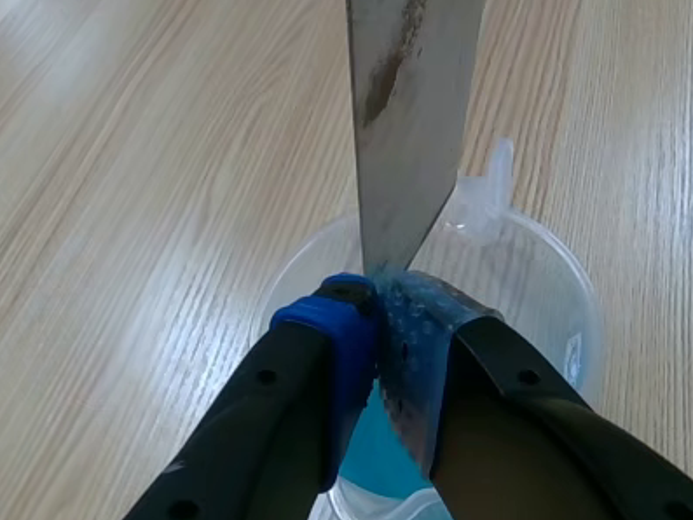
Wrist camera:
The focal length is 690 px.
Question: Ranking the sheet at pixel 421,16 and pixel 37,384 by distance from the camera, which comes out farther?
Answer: pixel 37,384

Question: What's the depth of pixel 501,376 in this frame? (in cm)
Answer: 8.7

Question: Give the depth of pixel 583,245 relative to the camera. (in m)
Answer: 0.289

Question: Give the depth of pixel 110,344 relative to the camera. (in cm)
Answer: 30.7

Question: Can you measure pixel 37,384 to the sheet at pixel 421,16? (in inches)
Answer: 10.6

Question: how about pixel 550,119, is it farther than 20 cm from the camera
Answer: yes

